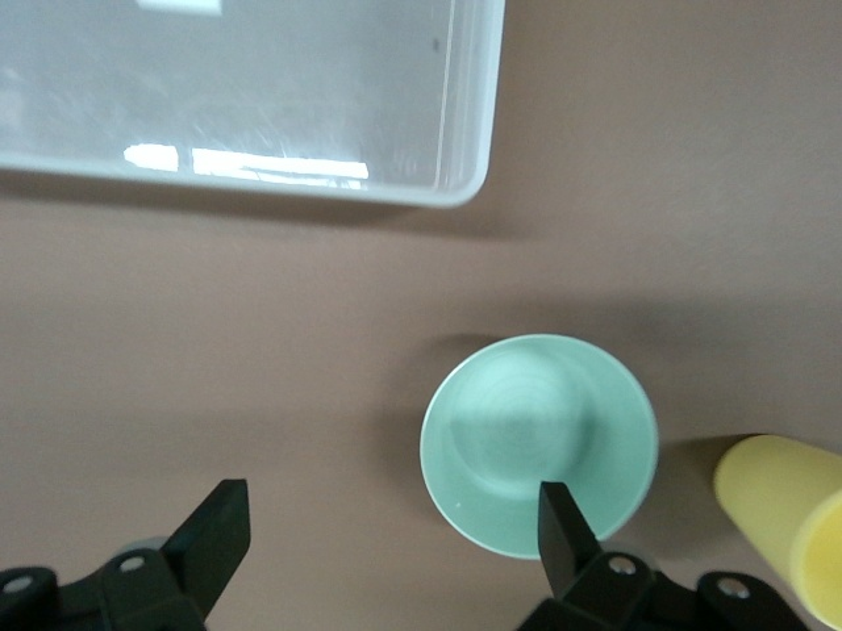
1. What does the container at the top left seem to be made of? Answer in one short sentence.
It seems to be made of translucent plastic.
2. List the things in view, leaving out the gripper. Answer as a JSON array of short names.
["container", "mint green bowl", "yellow cup"]
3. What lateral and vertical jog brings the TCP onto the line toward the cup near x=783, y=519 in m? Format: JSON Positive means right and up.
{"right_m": 0.181, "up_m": -0.039}
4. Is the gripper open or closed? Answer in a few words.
It is open.
